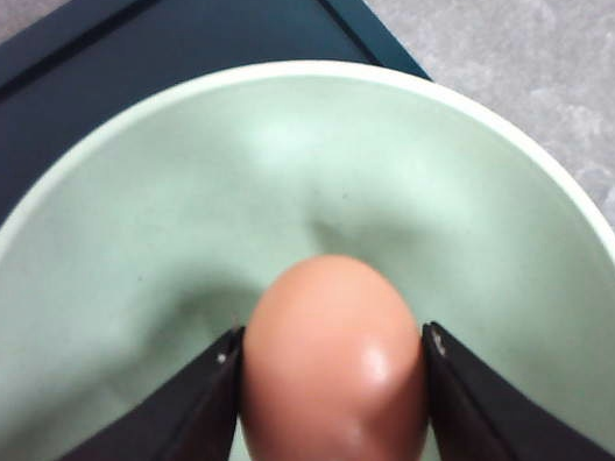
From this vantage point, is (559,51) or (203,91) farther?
(559,51)

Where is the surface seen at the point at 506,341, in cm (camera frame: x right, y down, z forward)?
(5.0, 2.8, 13.2)

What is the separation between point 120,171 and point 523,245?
0.298ft

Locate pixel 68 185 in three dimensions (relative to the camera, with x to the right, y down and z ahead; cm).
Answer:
(-4.7, -0.9, 10.7)

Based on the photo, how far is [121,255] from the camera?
126mm

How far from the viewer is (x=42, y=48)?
6.62 inches

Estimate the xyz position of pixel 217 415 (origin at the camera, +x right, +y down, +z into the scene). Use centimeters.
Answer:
(-1.7, 3.5, 10.2)

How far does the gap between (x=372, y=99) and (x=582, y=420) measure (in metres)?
0.08

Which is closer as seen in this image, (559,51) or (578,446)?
(578,446)

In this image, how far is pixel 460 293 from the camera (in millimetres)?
141

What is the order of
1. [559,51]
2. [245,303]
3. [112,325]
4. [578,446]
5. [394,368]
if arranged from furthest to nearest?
[559,51] > [245,303] > [112,325] > [394,368] > [578,446]

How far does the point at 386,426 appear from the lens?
3.90 inches

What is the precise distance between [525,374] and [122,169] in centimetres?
10.4

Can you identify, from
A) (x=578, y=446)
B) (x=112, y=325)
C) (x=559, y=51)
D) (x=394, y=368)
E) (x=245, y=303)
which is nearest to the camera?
(x=578, y=446)

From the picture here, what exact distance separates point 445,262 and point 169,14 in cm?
12.0

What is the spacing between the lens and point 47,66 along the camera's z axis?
0.557 ft

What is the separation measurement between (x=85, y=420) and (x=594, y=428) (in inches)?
4.40

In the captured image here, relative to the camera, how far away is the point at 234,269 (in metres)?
0.15

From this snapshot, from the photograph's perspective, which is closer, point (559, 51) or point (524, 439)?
point (524, 439)

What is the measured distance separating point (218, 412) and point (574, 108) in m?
0.15

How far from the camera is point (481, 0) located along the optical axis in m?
0.18

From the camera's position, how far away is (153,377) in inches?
5.67

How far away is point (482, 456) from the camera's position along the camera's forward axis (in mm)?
86
